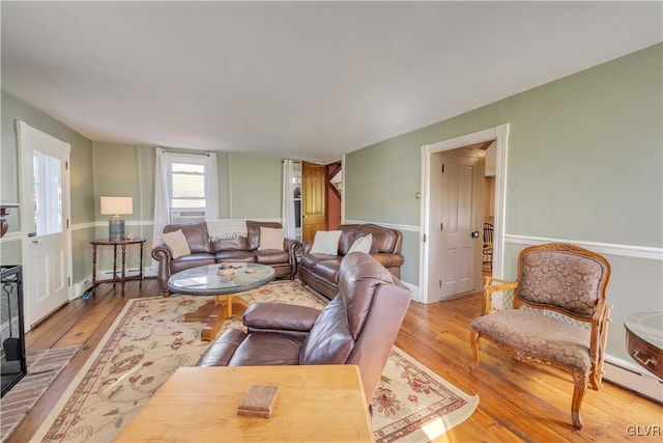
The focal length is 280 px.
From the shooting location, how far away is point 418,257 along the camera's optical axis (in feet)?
12.3

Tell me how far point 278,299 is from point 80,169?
137 inches

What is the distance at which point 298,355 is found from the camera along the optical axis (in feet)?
5.07

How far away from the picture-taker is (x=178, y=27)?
1622 millimetres

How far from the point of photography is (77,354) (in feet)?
7.50

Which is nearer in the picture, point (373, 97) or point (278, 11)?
point (278, 11)

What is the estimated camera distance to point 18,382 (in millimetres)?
1908

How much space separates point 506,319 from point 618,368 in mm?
856

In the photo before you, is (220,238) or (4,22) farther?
(220,238)

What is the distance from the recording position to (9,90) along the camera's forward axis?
2488 millimetres

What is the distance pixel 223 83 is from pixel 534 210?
294 centimetres

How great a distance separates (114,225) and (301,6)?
446 centimetres

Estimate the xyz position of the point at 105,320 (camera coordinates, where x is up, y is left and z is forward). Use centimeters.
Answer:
(-106, 244, 298)

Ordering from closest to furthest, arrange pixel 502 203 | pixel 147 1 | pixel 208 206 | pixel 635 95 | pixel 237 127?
pixel 147 1, pixel 635 95, pixel 502 203, pixel 237 127, pixel 208 206

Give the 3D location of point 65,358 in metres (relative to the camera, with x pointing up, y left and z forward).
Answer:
(-1.10, 2.13, 2.22)

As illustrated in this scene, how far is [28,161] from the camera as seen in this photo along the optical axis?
2.75 m

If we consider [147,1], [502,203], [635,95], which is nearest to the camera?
[147,1]

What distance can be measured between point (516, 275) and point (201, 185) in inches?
204

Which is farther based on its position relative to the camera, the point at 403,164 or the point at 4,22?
the point at 403,164

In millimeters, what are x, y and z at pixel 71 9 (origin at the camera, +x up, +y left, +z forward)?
(1124, 1381, 1472)

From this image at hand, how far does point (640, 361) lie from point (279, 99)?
9.68 ft

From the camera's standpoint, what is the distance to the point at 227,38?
173cm

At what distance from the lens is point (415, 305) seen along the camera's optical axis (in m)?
3.58
